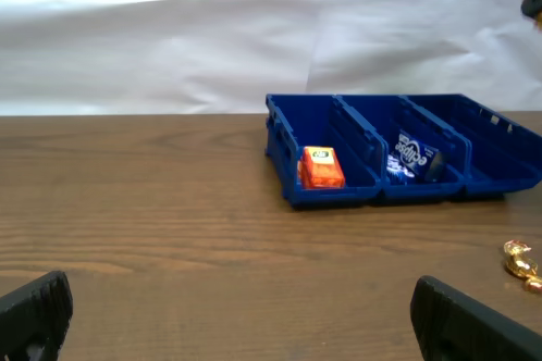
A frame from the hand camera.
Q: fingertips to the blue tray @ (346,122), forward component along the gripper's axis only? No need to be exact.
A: Approx. 36cm.
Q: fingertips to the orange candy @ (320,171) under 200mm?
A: No.
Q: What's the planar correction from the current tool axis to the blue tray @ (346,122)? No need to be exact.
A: 12cm right, 7cm down.
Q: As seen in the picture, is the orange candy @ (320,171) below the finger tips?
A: No.
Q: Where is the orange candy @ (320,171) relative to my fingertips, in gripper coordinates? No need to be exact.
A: 8cm right, 11cm down, 28cm forward.
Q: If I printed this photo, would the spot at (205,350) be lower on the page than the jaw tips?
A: Yes.
